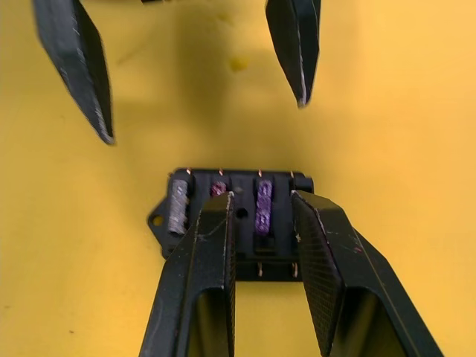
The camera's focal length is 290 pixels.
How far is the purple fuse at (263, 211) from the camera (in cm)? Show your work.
Real span ≈ 2.4 cm
Edge pixels: (262, 234), (265, 180)
Span in pixels = sqrt((265 - 262)^2 + (234 - 180)^2) = 54 px
Distance from the camera = focal length * real span / span in pixels = 290 * 2.4 / 54 = 12.9 cm
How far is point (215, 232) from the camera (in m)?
0.07
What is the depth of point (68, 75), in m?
0.09
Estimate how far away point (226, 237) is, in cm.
6.8
